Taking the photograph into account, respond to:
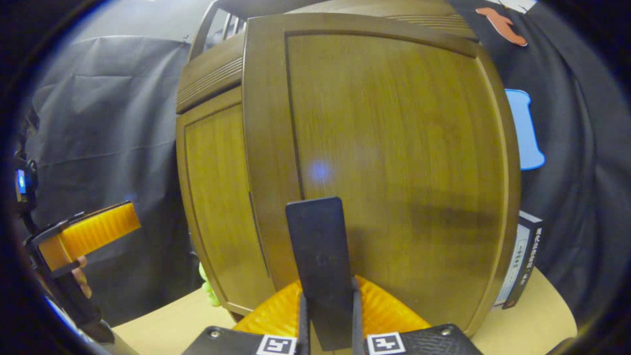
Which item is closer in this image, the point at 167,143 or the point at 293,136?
the point at 293,136

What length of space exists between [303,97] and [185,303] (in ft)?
2.738

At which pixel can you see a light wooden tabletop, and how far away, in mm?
(184, 325), 395 mm

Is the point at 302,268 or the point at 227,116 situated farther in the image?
the point at 227,116

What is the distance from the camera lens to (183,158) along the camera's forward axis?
36.1 cm

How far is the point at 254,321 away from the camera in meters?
0.079

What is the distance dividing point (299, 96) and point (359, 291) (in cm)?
16.2

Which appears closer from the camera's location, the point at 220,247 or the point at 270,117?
the point at 270,117

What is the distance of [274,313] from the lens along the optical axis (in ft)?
0.291

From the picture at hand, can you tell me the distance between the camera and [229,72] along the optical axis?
30.8 cm

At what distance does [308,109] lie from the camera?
0.155 meters

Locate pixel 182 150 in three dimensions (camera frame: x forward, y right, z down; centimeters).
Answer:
(36.2, -26.7, -6.7)

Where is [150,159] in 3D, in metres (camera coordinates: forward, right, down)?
(0.632, -0.641, -0.094)

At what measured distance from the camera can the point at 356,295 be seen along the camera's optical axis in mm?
104

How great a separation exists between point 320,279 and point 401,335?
0.061m

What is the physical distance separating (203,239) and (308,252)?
0.361 meters

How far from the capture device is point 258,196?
14.7 centimetres

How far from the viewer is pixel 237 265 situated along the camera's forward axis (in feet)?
1.119
